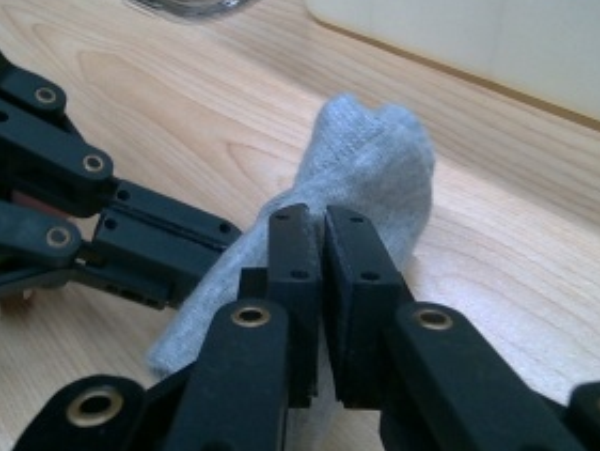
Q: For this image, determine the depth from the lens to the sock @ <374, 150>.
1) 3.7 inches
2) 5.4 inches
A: 1
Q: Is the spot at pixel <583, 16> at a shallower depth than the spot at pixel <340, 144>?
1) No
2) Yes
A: 1
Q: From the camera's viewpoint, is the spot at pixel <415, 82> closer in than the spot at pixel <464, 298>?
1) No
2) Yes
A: 1
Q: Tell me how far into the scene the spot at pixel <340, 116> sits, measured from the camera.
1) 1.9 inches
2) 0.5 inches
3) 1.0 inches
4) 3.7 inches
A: 4
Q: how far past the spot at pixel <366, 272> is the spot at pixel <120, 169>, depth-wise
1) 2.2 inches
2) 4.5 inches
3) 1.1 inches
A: 2
